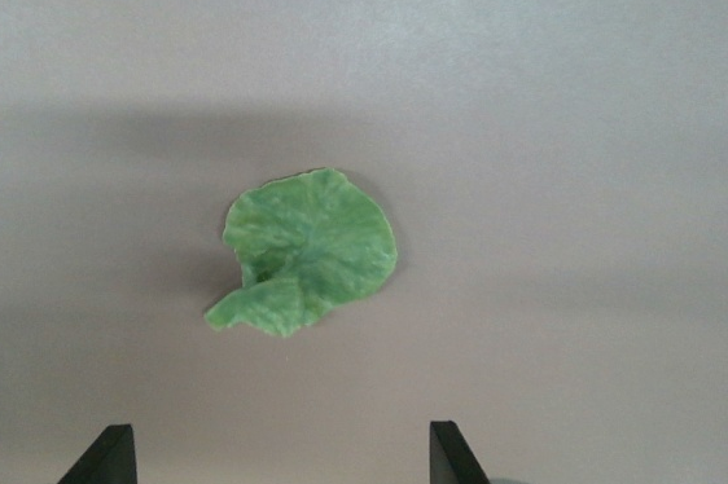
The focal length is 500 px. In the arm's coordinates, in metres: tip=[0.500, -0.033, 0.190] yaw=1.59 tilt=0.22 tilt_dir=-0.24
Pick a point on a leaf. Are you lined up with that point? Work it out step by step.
Leaf: pixel (311, 241)
Going straight down, the gripper lands at: (313, 243)
Offset right in the picture ≈ -0.001 m
Offset up in the picture ≈ 0.002 m
Picture right, in the arm's axes = (cos(yaw), sin(yaw)) = (cos(1.59), sin(1.59)) = (-0.019, 1.000)
Picture up, in the arm's axes = (-sin(yaw), cos(yaw)) = (-1.000, -0.019)
Move = offset right · picture right + offset up · picture up = -0.001 · (-0.019, 1.000) + 0.002 · (-1.000, -0.019) = (-0.002, -0.001) m
Target = tip + move = (0.500, -0.033) + (-0.002, -0.001) = (0.498, -0.034) m
Distance to move = √((-0.002)² + (-0.001)²) = 0.002 m
Lined up (within 0.02 m)? 0.002 < 0.02, so yes
